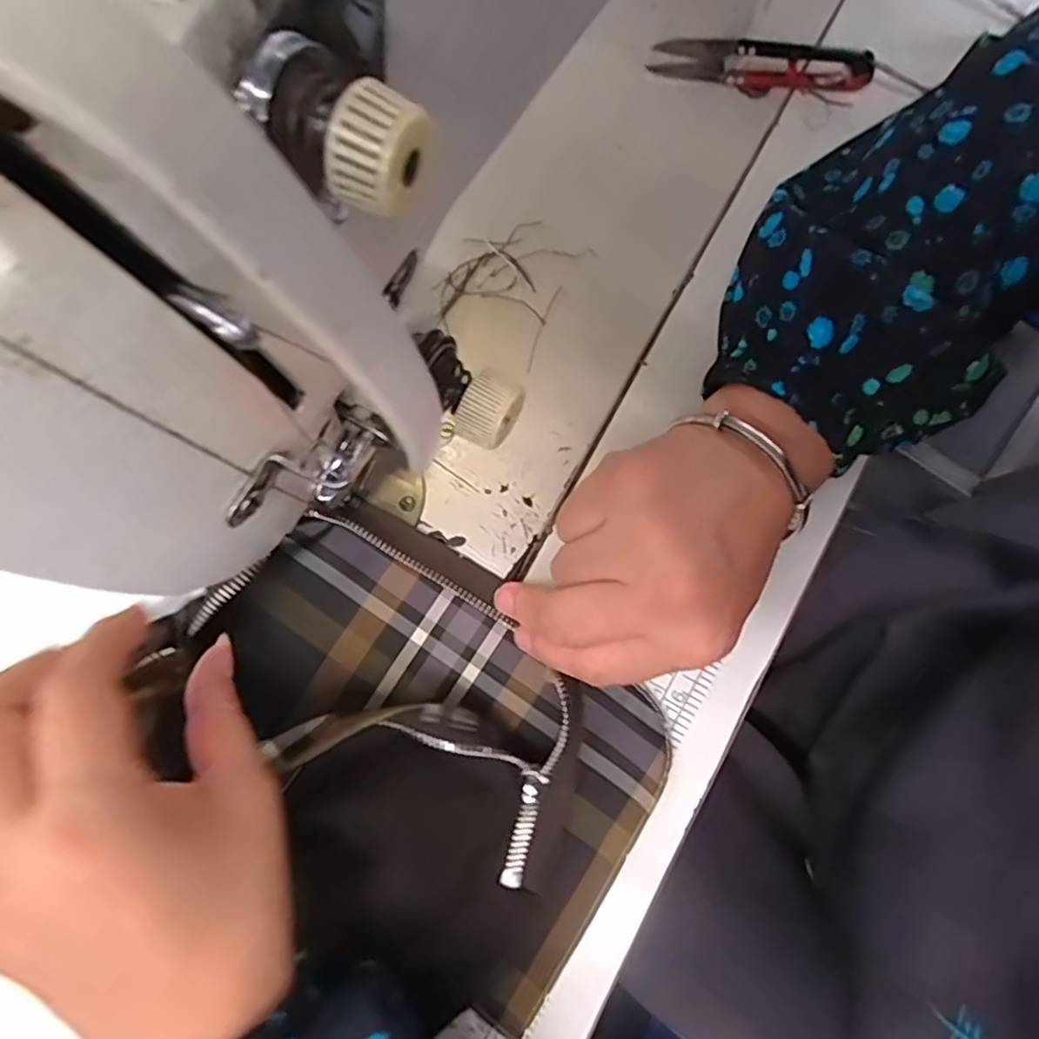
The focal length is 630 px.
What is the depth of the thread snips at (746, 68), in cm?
30.9
